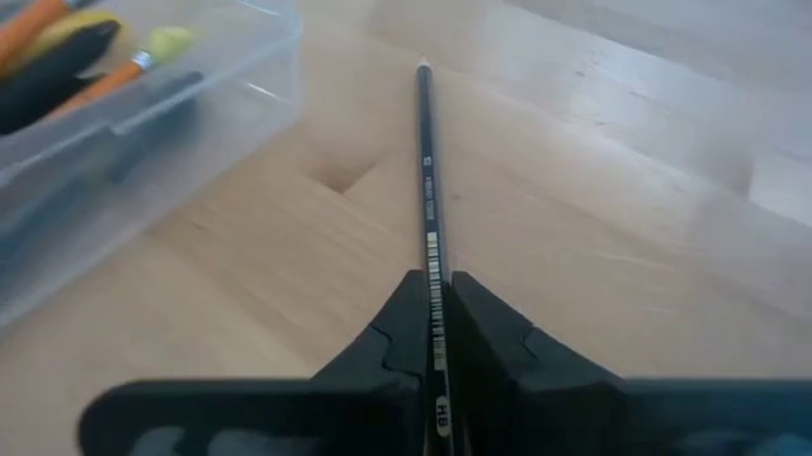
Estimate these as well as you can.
<question>is it lined up with the dark pencil seen at (426, 190) within 1 cm or not</question>
<answer>No.</answer>
<question>How far ahead of the fingertips is the dark pencil seen at (426, 190), measured along the gripper's pointing direction?</question>
<answer>About 2.2 cm, forward only.</answer>
